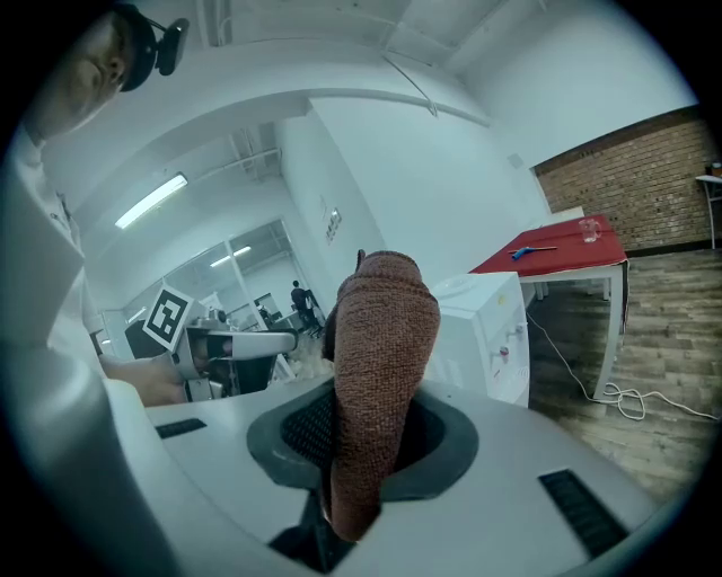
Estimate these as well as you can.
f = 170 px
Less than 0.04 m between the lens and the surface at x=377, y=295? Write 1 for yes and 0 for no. 0
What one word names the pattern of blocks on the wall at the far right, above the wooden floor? Brick
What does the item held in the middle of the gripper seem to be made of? Textured woven fabric
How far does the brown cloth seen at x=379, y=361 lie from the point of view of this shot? Around 0.07 m.
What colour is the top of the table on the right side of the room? The table top is red.
